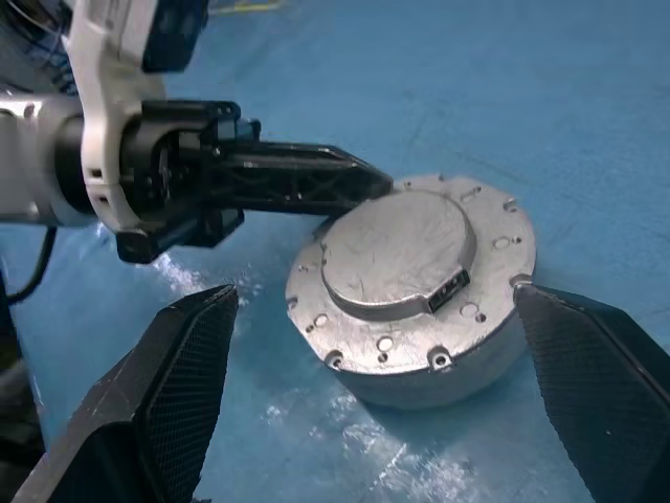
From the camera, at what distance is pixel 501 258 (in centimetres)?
13.5

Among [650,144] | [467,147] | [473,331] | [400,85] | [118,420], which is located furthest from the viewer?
[400,85]

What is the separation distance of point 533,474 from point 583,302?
83 mm

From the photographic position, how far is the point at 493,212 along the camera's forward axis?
0.489 feet

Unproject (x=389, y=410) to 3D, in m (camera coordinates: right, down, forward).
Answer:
(0.023, 0.062, 0.161)

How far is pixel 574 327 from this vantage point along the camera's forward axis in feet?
0.253

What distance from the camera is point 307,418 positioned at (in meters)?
0.169

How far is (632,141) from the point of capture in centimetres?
19.2

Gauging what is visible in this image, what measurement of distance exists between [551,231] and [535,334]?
0.337ft

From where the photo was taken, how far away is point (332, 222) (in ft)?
0.563

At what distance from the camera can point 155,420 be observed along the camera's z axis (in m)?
0.060

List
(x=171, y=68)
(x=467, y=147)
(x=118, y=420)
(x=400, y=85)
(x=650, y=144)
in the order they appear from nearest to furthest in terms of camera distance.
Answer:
(x=118, y=420), (x=171, y=68), (x=650, y=144), (x=467, y=147), (x=400, y=85)

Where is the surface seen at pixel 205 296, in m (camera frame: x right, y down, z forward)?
(-0.028, 0.010, 0.093)

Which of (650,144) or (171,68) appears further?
(650,144)

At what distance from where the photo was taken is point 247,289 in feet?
0.741

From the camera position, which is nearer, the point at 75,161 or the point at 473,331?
the point at 473,331

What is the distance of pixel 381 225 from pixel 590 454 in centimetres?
9.7

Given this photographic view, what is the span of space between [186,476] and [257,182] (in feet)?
0.371

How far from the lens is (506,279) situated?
130mm

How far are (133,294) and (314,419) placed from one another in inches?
6.10

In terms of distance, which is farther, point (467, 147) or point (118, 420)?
point (467, 147)

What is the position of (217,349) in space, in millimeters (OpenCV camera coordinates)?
(-23, 20, 85)

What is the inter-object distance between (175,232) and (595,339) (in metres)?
0.138
